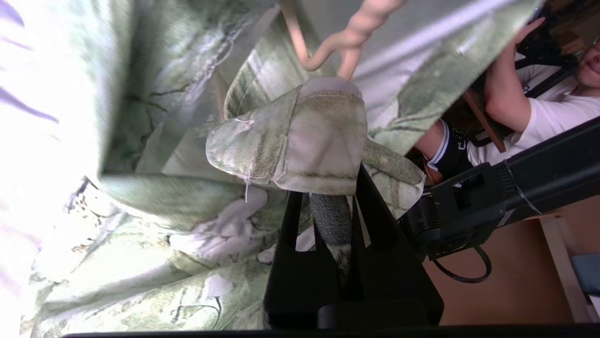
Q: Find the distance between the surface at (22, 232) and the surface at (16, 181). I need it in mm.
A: 41
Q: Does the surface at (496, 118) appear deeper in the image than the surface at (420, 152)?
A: no
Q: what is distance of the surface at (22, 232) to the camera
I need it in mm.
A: 233
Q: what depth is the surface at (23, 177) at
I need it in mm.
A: 243
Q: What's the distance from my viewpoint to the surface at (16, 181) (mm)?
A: 240
